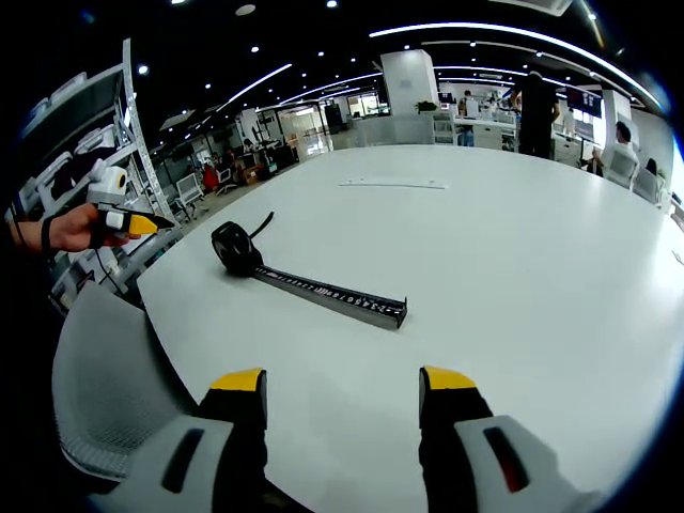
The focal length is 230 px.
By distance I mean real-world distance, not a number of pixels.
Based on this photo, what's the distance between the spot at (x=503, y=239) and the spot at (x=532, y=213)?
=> About 148 millimetres.
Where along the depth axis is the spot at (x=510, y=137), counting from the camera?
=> About 2201 millimetres.
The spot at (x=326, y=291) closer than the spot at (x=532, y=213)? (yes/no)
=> Yes.
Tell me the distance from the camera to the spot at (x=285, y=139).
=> About 4878 millimetres.
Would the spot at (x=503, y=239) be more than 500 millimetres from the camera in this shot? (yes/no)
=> No.
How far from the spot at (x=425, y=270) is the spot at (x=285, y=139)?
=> About 5787 millimetres.
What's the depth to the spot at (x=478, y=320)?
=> About 202 millimetres.
